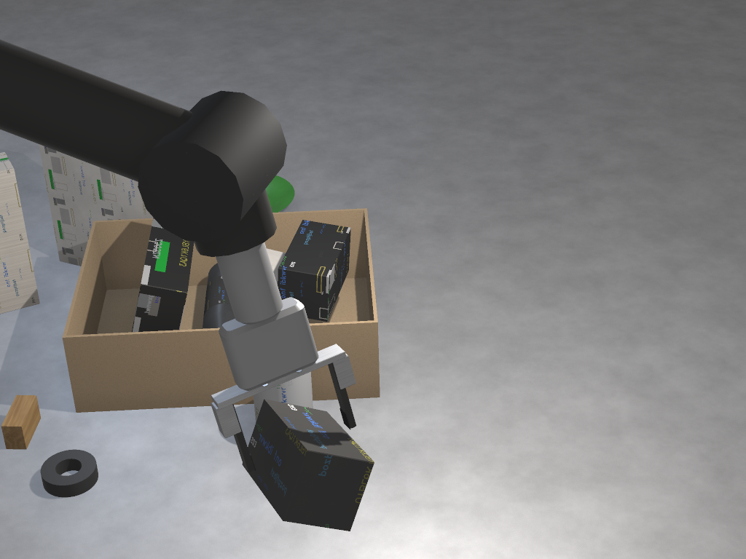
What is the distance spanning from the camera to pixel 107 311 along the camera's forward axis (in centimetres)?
192.6

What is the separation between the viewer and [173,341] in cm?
167.5

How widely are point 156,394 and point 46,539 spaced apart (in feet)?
0.865

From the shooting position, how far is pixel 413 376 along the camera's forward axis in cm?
177.6

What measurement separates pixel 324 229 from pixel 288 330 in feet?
2.070

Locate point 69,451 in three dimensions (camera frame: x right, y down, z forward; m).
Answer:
(-0.376, 0.214, 1.630)

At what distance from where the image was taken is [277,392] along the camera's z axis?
5.279 ft

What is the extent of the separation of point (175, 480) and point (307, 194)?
73.7 centimetres

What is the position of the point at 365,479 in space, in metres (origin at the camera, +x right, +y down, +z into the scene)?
(-0.007, 0.184, 1.211)

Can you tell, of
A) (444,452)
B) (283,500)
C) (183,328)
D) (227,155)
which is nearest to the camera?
(227,155)

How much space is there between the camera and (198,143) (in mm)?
1068

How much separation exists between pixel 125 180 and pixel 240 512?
585 millimetres

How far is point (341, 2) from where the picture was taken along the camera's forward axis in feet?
9.825

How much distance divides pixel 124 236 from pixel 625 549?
0.868 m

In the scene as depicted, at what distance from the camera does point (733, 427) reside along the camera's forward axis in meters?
1.667

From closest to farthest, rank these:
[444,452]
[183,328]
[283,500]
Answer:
[283,500], [444,452], [183,328]

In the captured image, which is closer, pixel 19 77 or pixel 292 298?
pixel 19 77

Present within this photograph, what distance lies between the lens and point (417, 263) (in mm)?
2024

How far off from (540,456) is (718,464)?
8.54 inches

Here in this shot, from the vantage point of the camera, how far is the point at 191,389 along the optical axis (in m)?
1.716

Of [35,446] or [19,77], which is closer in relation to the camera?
[19,77]

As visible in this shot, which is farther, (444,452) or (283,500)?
(444,452)

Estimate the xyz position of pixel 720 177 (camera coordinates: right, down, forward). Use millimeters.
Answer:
(591, -173, 2234)
